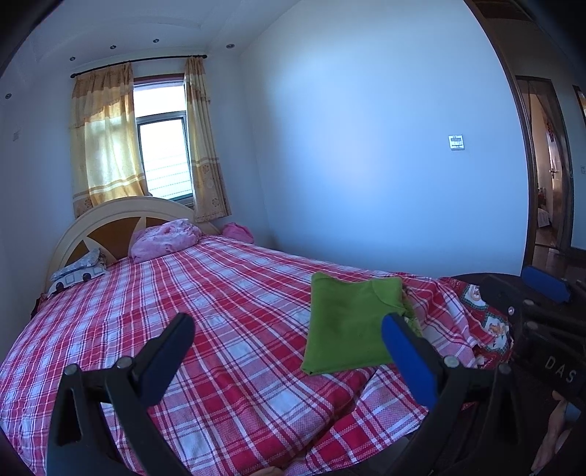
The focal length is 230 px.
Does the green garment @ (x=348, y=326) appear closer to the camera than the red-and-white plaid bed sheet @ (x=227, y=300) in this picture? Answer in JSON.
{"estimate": true}
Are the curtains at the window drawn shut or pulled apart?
Pulled apart
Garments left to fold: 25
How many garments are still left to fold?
25 garments
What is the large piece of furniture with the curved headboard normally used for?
Sleeping on
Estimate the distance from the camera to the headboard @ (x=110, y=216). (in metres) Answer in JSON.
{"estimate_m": 1.47}
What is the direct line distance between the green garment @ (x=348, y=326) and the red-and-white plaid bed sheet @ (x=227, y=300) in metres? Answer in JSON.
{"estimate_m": 0.39}
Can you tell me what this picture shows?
A bedroom seen from a gripper's camera, with a green cloth item lying on a large bed with checked covers, near a curtained window and pale walls.
